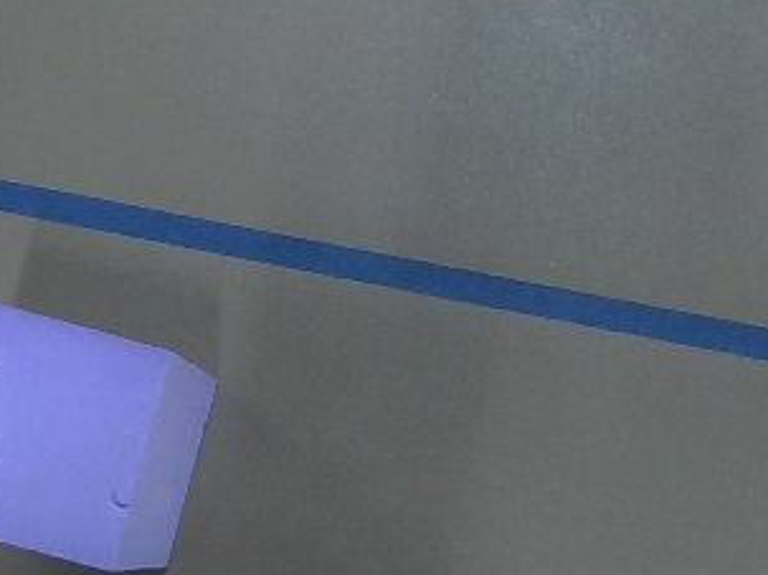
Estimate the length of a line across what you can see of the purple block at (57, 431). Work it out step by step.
True span: about 6.1 cm
Endpoints: (25, 549), (87, 327)
Span in pixels = sqrt((87 - 25)^2 + (549 - 327)^2) = 230 px
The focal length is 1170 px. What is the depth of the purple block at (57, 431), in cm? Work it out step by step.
Distance = focal length * true span / span in pixels = 1170 * 6.1 / 230 = 31.0 cm
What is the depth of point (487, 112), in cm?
37.2
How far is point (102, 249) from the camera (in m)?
0.37
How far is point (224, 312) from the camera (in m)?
0.37
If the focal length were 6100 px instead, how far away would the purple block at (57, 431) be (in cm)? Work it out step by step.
Distance = focal length * true span / span in pixels = 6100 * 6.1 / 230 = 161.8 cm
